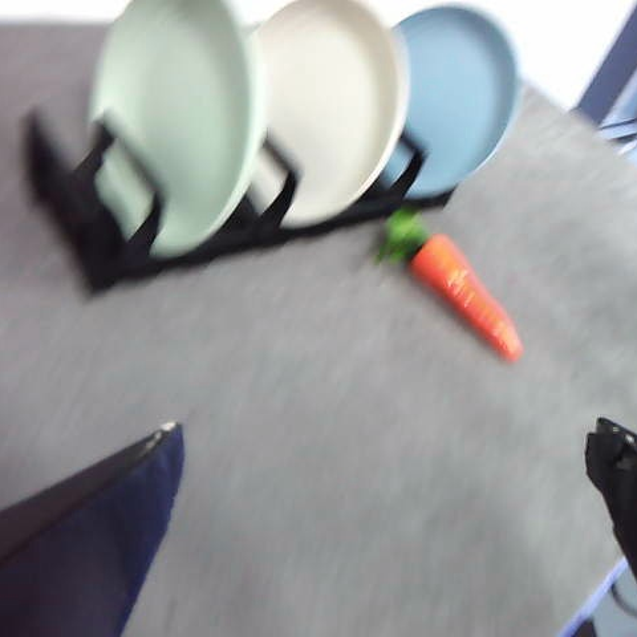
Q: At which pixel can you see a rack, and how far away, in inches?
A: (102, 239), 17.8 inches
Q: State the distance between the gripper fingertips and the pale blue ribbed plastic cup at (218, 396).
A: I can't find the pale blue ribbed plastic cup in this picture.
